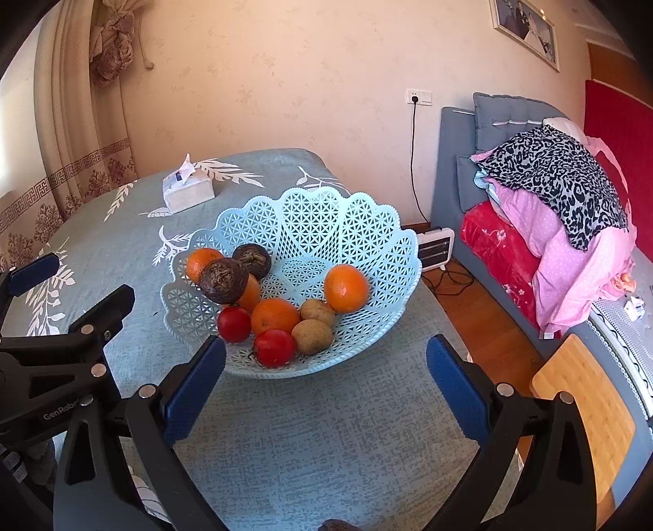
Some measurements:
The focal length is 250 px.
<question>How much distance separates the camera from the point at (298, 163)? A rough figure will do. Tell me briefly.</question>
<answer>In camera coordinates, the point at (298, 163) has a depth of 53 cm.</answer>
<question>How much distance separates the camera from the point at (355, 190)? A rough figure will do. Tell me briefly.</question>
<answer>In camera coordinates, the point at (355, 190) has a depth of 138 cm.</answer>
<question>How much distance separates the camera from the point at (345, 165)? A rough figure will do. Tell me briefly.</question>
<answer>In camera coordinates, the point at (345, 165) has a depth of 127 cm.</answer>
<question>How much distance separates the camera from the point at (174, 260)? A rough figure will do. Tell me briefly.</question>
<answer>In camera coordinates, the point at (174, 260) has a depth of 21 cm.</answer>
<question>How much distance separates the camera from the point at (458, 106)? A rough figure will do. Tell me briefly.</question>
<answer>In camera coordinates, the point at (458, 106) has a depth of 116 cm.</answer>
<question>How much distance separates the camera from the point at (444, 449)? A rough figure will do. Tell me briefly.</question>
<answer>In camera coordinates, the point at (444, 449) has a depth of 11 cm.</answer>
<question>What's the distance to the point at (507, 321) from the camera position? A rough figure will do. Tell me briefly.</question>
<answer>The camera is separated from the point at (507, 321) by 102 cm.</answer>
<question>Taking depth into account, what's the distance between the point at (507, 321) and the point at (458, 106)? A rough figure will do. Tell me briefly.</question>
<answer>The real-world distance between the point at (507, 321) and the point at (458, 106) is approximately 130 cm.</answer>
